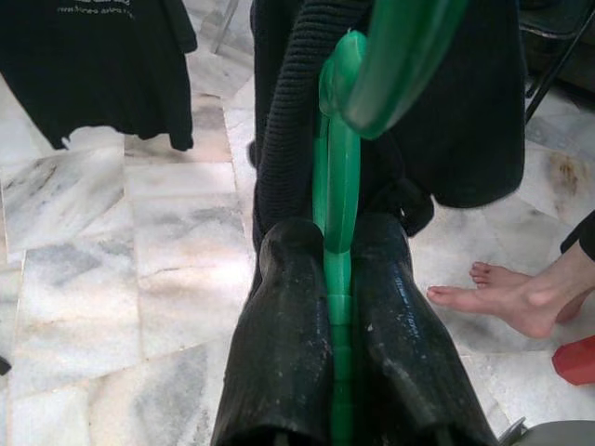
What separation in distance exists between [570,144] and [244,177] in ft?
3.20

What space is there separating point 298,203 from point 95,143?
3.799 feet

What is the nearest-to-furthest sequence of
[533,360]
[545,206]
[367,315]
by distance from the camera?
[367,315] → [533,360] → [545,206]

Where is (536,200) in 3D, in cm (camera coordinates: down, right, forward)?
(-6.6, 65.4, 100.4)

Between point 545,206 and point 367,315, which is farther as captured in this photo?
point 545,206

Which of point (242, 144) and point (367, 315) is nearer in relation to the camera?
point (367, 315)

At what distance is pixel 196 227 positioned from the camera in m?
0.95

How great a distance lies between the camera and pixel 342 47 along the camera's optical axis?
0.07 m

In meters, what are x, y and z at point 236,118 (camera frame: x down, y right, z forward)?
(-0.326, -0.183, 1.145)

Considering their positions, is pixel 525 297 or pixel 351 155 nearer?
pixel 351 155

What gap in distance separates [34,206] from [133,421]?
61.5cm

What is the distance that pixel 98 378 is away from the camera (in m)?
0.76

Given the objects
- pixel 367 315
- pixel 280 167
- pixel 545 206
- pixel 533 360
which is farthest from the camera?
pixel 545 206

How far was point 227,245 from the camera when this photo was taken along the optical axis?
0.92 meters

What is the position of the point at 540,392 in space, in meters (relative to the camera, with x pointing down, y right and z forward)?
(0.345, 0.502, 0.759)

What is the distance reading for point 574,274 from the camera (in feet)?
1.98

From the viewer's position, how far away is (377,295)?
0.07m

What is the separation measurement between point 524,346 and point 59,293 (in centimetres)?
104.7

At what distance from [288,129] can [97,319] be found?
881mm

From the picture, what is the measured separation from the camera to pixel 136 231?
3.072 ft

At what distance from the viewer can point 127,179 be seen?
1.02 meters

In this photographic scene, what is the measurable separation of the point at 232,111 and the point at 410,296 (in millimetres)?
1173

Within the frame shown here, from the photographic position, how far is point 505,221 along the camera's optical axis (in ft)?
3.19
